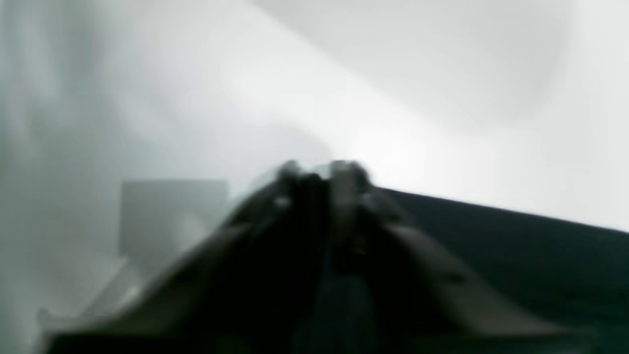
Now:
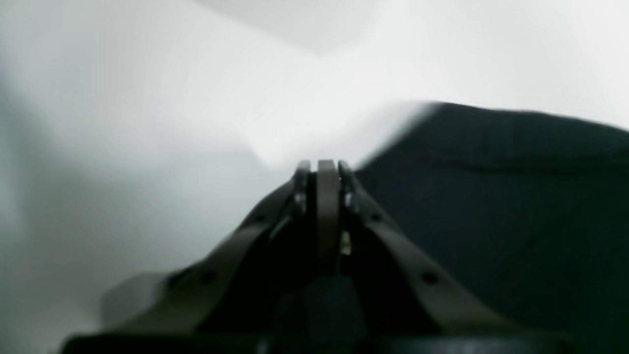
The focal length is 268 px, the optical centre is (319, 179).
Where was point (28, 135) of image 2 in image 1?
[44, 178]
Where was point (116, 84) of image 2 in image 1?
[154, 122]
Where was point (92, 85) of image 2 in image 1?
[123, 118]
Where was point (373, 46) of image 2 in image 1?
[535, 108]
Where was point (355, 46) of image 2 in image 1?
[507, 104]
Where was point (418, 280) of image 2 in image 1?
on the gripper
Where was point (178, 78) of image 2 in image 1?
[239, 124]
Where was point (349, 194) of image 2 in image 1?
on the gripper
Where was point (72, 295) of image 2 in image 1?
out of view
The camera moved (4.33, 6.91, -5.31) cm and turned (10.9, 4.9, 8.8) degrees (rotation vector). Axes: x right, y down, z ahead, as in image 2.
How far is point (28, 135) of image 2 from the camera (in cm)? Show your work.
Match in image 1: (44, 178)
Lens distortion: too large to triangulate
Depth by eye: about 16.1 cm
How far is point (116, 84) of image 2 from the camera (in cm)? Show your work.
Match in image 1: (154, 122)
Lens distortion: small
Corrected for the turn = (154, 122) rotated by (-10.9, -4.9, -8.8) degrees = (120, 201)
Parallax in y = 201 - 84 = 117 px
Pixels from centre = 201 - 179 = 22 px
Depth = (focal length * move down - pixels from centre * move ahead) / parallax = (268 * 6.91 - 22 * (-5.31)) / 117 = (1851.88 - (-116.82)) / 117 = 1968.7 / 117 = 16.8 cm
